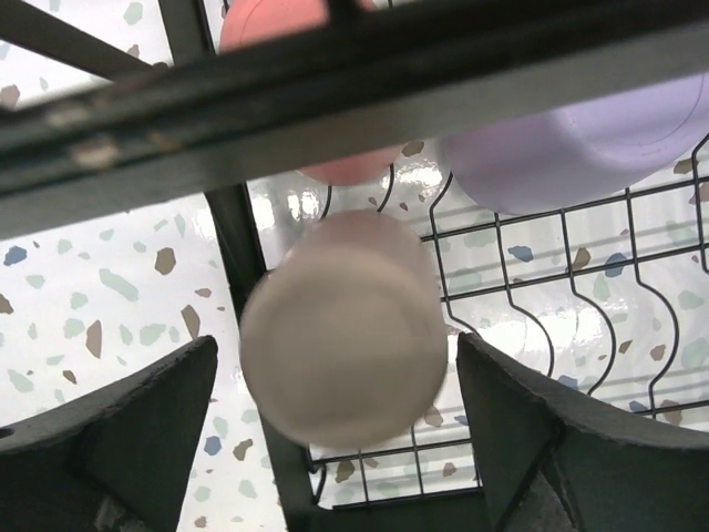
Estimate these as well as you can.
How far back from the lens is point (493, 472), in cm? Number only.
11.0
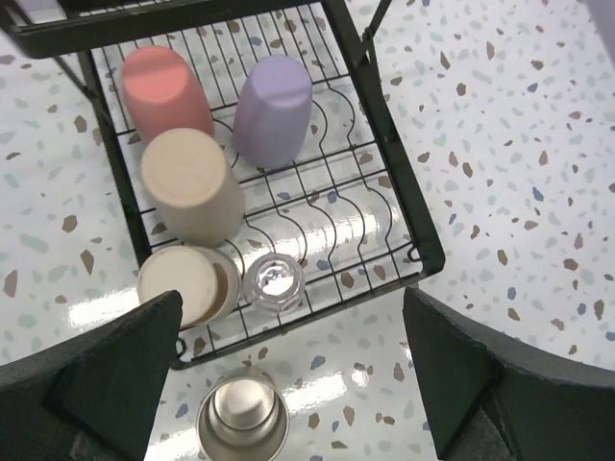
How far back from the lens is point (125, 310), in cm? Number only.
38.8
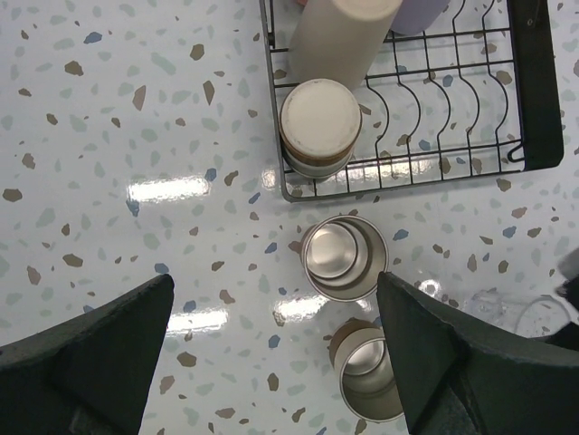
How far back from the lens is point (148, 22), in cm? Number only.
37.8
